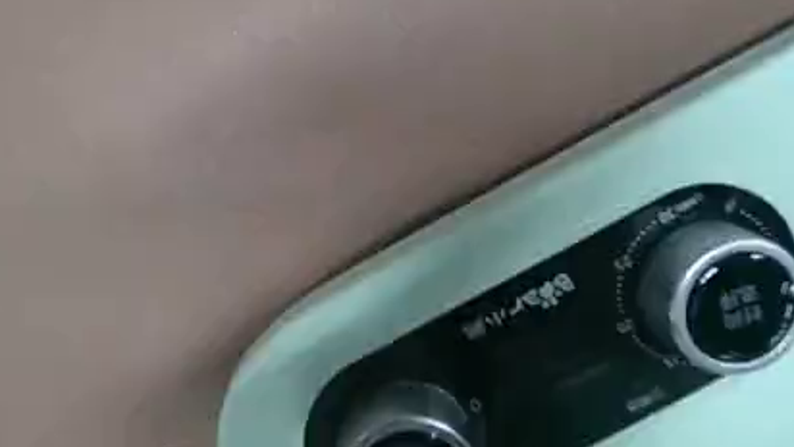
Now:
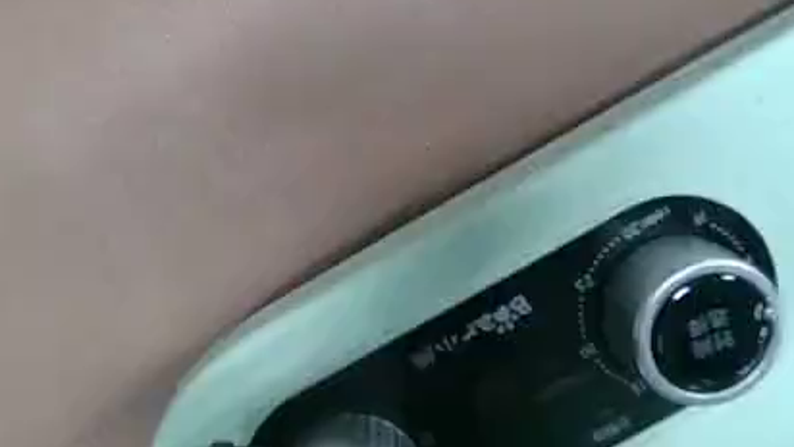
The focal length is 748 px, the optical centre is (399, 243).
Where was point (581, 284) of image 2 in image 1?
[619, 263]
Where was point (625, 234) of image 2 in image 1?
[661, 218]
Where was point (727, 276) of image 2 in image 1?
[756, 255]
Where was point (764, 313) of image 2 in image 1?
[789, 290]
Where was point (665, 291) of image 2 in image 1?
[699, 269]
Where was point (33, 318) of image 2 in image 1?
[103, 295]
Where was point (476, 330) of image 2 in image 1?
[523, 304]
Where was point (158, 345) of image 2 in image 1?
[218, 323]
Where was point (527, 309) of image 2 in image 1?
[570, 286]
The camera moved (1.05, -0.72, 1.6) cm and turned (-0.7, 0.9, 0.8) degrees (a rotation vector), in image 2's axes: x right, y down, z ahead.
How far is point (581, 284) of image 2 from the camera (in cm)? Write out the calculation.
In image 1: (619, 263)
Lens distortion: small
With the camera's turn undone = (619, 263) rotated by (0.7, -0.9, -0.8) degrees = (606, 251)
Parallax in y = 251 − 284 = -33 px
Pixels from centre = 251 − 243 = 8 px
Depth = (focal length × move down − pixels from centre × move ahead) ÷ parallax = (748 × (-0.72) − 8 × 1.6) ÷ (-33) = (-538.56 − 12.8) ÷ (-33) = -551.36 ÷ (-33) = 16.7 cm
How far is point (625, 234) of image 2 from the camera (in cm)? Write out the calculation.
In image 1: (661, 218)
Lens distortion: small
With the camera's turn undone = (661, 218) rotated by (0.7, -0.9, -0.8) degrees = (648, 205)
Parallax in y = 205 − 234 = -29 px
Pixels from centre = 205 − 243 = -38 px
Depth = (focal length × move down − pixels from centre × move ahead) ÷ parallax = (748 × (-0.72) − (-38) × 1.6) ÷ (-29) = (-538.56 − (-60.8)) ÷ (-29) = -477.76 ÷ (-29) = 16.5 cm
